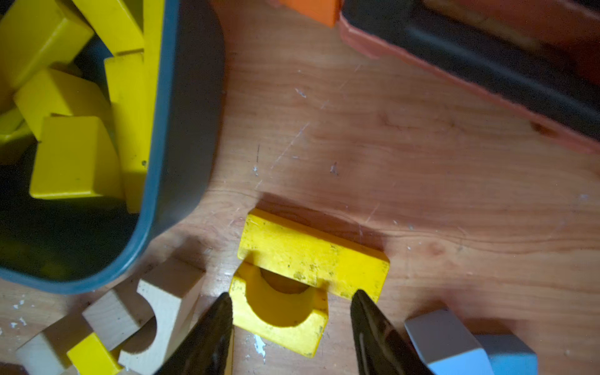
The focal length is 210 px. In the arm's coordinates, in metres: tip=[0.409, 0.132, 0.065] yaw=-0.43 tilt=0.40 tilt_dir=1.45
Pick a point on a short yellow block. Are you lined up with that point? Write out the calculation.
Short yellow block: pixel (290, 249)
Where the gripper would land: (303, 267)
Gap right in the image ~ -0.007 m
Gap up in the image ~ 0.011 m
Image right, in the arm's axes = (cos(yaw), sin(yaw)) = (cos(-0.43), sin(-0.43)) = (0.909, -0.417)
Image up, in the arm's axes = (-sin(yaw), cos(yaw)) = (0.417, 0.909)
Move = gap right * image right + gap up * image up = -0.007 * (0.909, -0.417) + 0.011 * (0.417, 0.909) = (-0.002, 0.013) m
Goal = tip + move = (0.409, 0.132) + (-0.002, 0.013) = (0.407, 0.145) m
Distance to move = sqrt((-0.002)**2 + 0.013**2) = 0.013 m
Lined up (within 0.02 m)? 0.013 < 0.02, so yes
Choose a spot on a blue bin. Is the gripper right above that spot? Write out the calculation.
Blue bin: pixel (69, 246)
Where the gripper would land: (303, 267)
Gap right in the image ~ -0.120 m
Gap up in the image ~ 0.019 m
Image right, in the arm's axes = (cos(yaw), sin(yaw)) = (cos(-0.43), sin(-0.43)) = (0.909, -0.417)
Image up, in the arm's axes = (-sin(yaw), cos(yaw)) = (0.417, 0.909)
Move = gap right * image right + gap up * image up = -0.120 * (0.909, -0.417) + 0.019 * (0.417, 0.909) = (-0.101, 0.067) m
Goal = tip + move = (0.409, 0.132) + (-0.101, 0.067) = (0.308, 0.199) m
Distance to move = sqrt((-0.101)**2 + 0.067**2) = 0.121 m
Lined up (within 0.02 m)? 0.121 >= 0.02, so no
